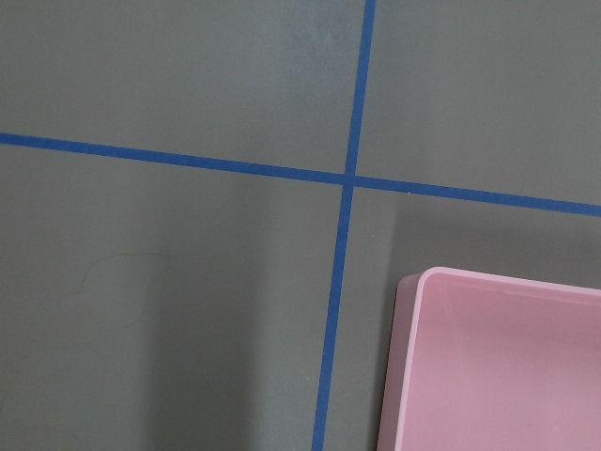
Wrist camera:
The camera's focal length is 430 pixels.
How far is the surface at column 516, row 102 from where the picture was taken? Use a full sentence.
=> The camera sees the surface at column 516, row 102 at a depth of 0.409m.
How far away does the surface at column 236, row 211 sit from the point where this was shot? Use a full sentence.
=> From the lens, the surface at column 236, row 211 is about 0.402m away.
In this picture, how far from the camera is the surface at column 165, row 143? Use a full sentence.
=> From where the picture was taken, the surface at column 165, row 143 is about 0.407m away.
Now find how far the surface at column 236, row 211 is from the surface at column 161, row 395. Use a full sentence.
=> The actual distance between the surface at column 161, row 395 and the surface at column 236, row 211 is close to 0.178m.
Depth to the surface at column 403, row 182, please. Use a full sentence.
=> Looking through the camera, the surface at column 403, row 182 is about 0.404m away.
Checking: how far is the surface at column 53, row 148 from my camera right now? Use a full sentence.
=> The distance between the lens and the surface at column 53, row 148 is 0.407m.
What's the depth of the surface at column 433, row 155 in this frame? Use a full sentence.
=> From the viewpoint of this photo, the surface at column 433, row 155 is 0.406m away.
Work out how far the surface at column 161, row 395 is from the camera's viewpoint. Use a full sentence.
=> The scene depth at the surface at column 161, row 395 is 0.390m.
